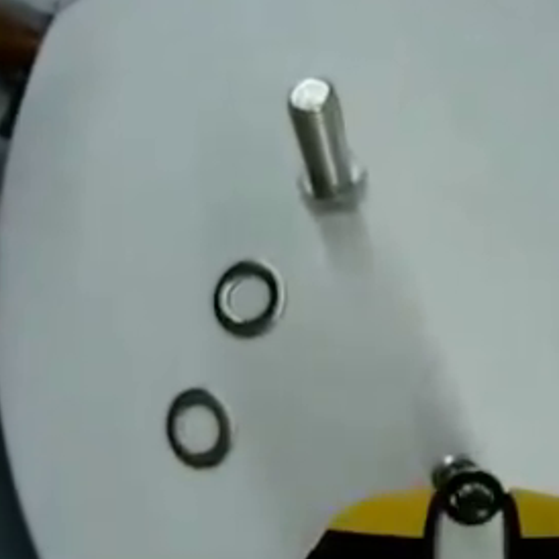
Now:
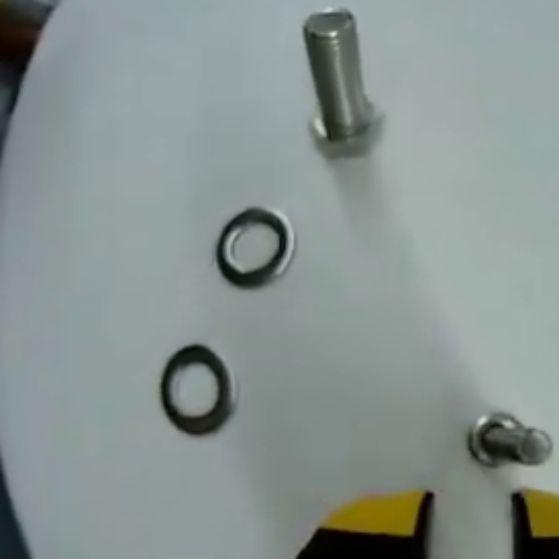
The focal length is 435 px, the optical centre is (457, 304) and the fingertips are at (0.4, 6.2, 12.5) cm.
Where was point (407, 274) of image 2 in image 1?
[389, 327]
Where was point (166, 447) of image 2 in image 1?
[171, 481]
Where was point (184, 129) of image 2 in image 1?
[177, 175]
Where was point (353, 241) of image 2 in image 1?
[342, 292]
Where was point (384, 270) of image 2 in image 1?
[369, 323]
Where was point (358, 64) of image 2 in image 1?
[341, 132]
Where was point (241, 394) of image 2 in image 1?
[239, 433]
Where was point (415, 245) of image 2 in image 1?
[397, 300]
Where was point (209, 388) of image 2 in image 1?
[210, 428]
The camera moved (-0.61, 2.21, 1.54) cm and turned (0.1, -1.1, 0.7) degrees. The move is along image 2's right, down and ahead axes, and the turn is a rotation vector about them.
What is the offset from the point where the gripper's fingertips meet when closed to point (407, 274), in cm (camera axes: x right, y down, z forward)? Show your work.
Same point in image 1: (389, 327)
Lens distortion: small
Without the rotation = (389, 327) rotated by (-0.1, 1.1, -0.7) degrees = (398, 328)
Parallax in y = 328 - 274 = 54 px
Pixels from centre = 328 - 304 = 24 px
Depth = (focal length * move down - pixels from centre * move ahead) / parallax = (435 * 2.21 - 24 * 1.54) / 54 = (961.35 - 36.96) / 54 = 924.39 / 54 = 17.1 cm
Right of the camera = (x - centre x) * depth / focal length = (407 - 457) * 17.1 / 435 = -2.0 cm
Down from the camera = (y - centre y) * depth / focal length = (274 - 304) * 17.1 / 435 = -1.2 cm
From the fingertips = (right, down, depth) - fingertips = (-2.0, -1.2, 17.1) - (0.4, 6.2, 12.5) = (-2.4, -7.4, 4.6) cm
Between the fingers? no
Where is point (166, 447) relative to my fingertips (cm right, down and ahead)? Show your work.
Same point in image 1: (171, 481)
Lens distortion: too large to triangulate
Estimated depth: about 13.7 cm
Right of the camera: about -11.5 cm
Down from the camera: about 5.7 cm
From the fingertips = (right, down, depth) - fingertips = (-11.5, 5.7, 13.7) - (0.4, 6.2, 12.5) = (-11.9, -0.5, 1.2) cm
Between the fingers? no
